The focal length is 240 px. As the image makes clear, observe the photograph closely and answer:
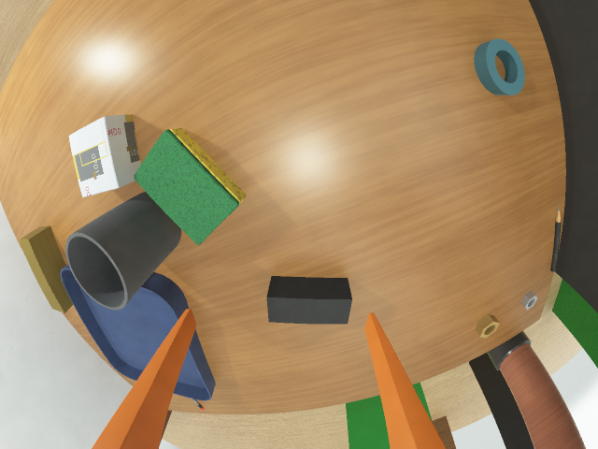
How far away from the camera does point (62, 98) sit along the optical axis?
0.535 feet

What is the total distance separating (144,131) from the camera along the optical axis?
18.5 cm

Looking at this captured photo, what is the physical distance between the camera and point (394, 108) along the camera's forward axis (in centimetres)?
17.3

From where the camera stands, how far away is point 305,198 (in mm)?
208

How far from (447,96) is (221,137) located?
0.198 meters

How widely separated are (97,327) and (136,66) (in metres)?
0.418

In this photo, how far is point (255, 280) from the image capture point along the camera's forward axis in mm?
245

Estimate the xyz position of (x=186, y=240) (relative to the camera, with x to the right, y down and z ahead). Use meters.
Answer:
(-0.115, 0.017, 0.229)

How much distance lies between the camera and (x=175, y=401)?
1.341ft

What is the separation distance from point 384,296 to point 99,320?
0.454 m

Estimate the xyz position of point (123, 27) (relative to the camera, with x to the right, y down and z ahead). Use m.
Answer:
(-0.174, -0.195, 0.139)

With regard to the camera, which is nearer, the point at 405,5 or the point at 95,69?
the point at 405,5

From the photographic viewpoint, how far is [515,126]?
165 millimetres

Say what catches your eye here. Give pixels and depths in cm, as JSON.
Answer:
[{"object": "nut", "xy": [485, 324], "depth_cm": 25.6}, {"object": "sponge", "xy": [188, 184], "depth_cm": 17.6}, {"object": "mug", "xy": [127, 246], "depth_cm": 14.5}, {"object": "tray", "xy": [143, 331], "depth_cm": 29.6}, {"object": "pen", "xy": [556, 241], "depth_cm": 20.6}, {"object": "box", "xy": [106, 154], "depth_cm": 15.4}]

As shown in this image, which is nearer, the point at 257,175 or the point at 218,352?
the point at 257,175

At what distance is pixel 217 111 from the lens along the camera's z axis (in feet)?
0.589

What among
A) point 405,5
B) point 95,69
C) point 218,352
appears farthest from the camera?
point 218,352

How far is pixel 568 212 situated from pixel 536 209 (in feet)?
0.828
